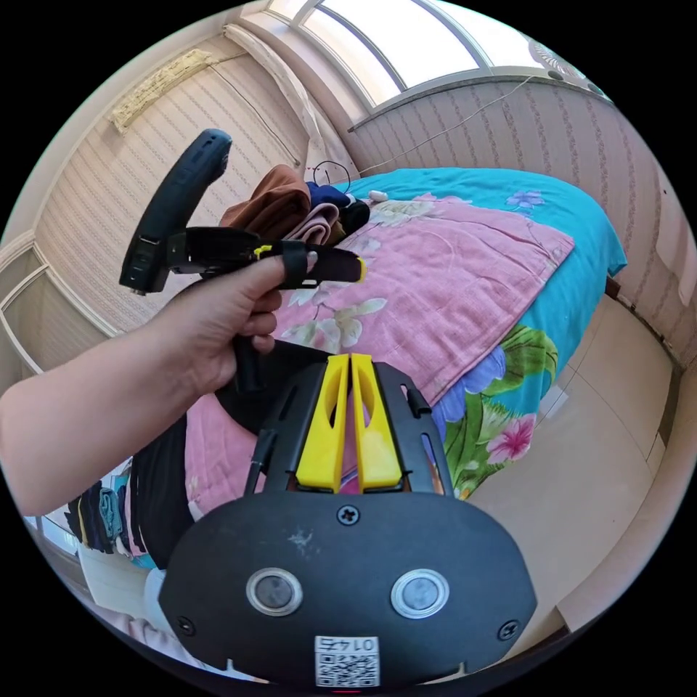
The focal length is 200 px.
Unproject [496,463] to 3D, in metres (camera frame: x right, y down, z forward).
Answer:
(0.152, 0.111, 0.160)

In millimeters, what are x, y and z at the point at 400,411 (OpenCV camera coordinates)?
(20, 23, 81)

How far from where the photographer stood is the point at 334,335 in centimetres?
23.1

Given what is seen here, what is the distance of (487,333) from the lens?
147mm

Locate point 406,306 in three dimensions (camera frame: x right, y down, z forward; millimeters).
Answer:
(57, -51, 197)

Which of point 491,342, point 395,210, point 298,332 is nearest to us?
point 491,342

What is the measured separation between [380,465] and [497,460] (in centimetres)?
18.4

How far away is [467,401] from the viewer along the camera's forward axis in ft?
0.47

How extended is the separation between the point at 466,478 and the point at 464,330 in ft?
0.48

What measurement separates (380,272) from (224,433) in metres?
0.31

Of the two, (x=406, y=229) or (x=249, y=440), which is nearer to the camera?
(x=249, y=440)

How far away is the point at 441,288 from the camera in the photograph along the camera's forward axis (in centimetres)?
18.6

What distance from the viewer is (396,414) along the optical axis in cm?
7.9

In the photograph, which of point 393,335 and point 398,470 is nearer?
point 398,470

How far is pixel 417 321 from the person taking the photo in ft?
0.60

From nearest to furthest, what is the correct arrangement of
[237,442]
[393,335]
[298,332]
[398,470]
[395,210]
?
1. [398,470]
2. [393,335]
3. [237,442]
4. [298,332]
5. [395,210]

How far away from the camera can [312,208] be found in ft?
1.07

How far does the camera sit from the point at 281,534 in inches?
1.51

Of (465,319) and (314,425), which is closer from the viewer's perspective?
(314,425)

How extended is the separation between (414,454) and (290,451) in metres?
0.04

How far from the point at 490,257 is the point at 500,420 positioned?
0.541ft

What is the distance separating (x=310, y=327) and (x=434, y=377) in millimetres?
179

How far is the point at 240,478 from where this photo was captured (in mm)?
195
